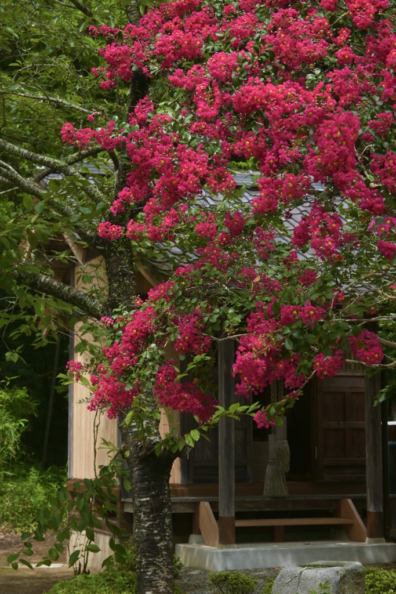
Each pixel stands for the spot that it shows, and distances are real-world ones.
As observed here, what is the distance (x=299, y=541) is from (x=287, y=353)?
684 centimetres

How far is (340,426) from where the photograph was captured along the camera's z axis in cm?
1255

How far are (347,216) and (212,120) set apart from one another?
134 cm

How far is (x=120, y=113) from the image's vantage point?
28.5 feet

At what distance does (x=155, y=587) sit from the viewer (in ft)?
24.7

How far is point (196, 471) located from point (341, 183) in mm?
7039

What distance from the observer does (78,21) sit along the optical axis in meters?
13.9

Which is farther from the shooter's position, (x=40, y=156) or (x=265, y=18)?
(x=40, y=156)

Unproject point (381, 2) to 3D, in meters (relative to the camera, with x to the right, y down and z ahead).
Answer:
(1.21, -1.94, 5.50)

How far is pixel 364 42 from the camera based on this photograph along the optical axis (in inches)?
230

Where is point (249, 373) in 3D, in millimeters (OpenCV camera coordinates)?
(327, 492, 5348)

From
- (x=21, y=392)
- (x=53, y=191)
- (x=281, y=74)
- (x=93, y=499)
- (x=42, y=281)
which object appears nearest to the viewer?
(x=281, y=74)

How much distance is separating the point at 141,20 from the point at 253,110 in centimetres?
215

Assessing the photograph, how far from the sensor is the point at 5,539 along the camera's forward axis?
14.8 meters

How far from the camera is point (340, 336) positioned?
203 inches

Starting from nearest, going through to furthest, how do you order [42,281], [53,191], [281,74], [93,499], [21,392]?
[281,74] < [53,191] < [42,281] < [93,499] < [21,392]

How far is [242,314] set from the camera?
6.21 metres

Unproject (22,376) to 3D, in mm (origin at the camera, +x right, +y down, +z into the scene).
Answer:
(-4373, 1970, 20766)

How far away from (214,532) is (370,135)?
21.1 ft

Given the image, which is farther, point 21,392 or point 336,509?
point 21,392

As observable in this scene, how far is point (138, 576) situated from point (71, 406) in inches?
263

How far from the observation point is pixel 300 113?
514cm

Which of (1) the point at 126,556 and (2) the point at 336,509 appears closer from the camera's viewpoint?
(1) the point at 126,556
